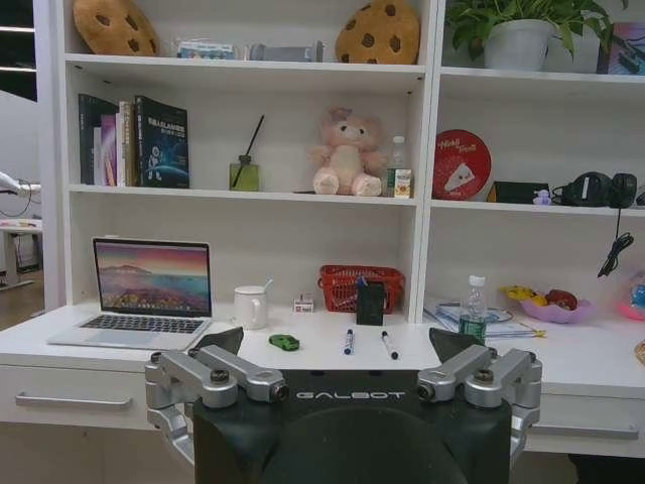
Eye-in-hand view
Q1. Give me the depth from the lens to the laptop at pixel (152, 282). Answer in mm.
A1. 1009

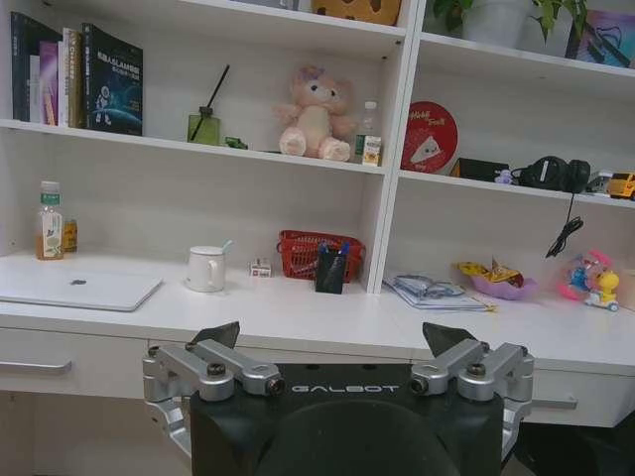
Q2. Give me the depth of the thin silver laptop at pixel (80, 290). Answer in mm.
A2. 793

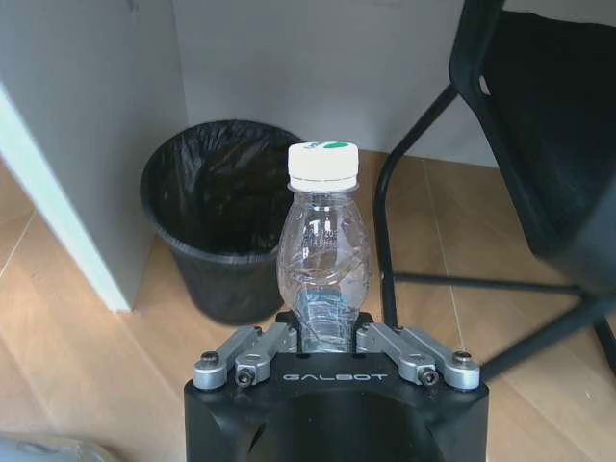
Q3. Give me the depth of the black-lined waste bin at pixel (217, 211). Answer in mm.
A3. 648

